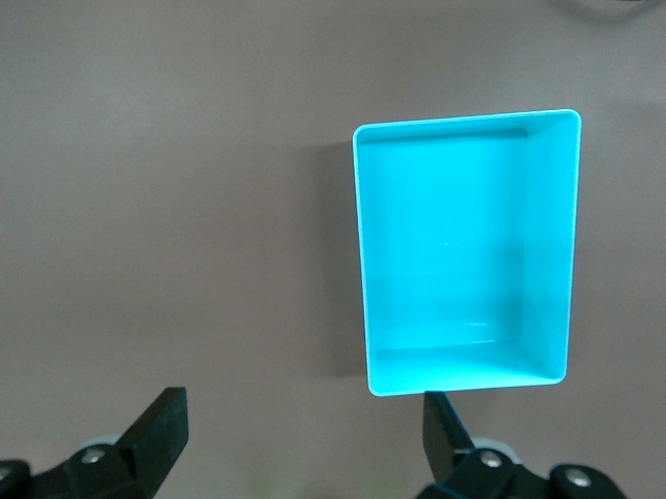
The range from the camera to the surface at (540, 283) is 52.5 cm.
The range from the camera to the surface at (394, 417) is 61.6 cm.
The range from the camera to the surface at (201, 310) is 57.8 cm.
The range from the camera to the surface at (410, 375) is 52.3 cm.
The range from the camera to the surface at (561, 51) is 50.0 cm.
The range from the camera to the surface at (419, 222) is 54.8 cm.
